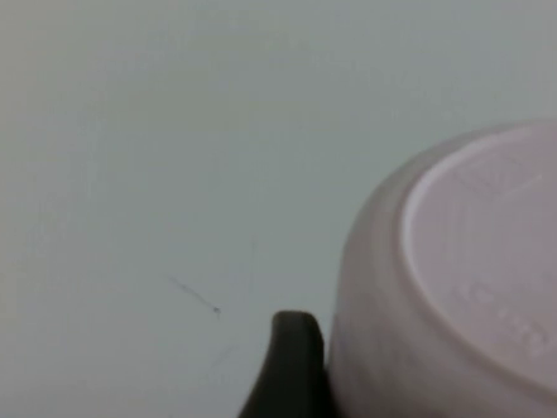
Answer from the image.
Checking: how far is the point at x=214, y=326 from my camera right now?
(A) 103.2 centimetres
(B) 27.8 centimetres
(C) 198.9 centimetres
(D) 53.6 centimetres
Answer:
(D)
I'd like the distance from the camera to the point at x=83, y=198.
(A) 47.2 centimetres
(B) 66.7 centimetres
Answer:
(A)
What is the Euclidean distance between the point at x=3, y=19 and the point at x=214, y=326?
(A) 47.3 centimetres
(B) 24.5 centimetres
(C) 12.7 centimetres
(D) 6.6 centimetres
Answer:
(B)
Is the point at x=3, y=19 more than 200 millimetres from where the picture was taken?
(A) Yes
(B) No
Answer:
(A)
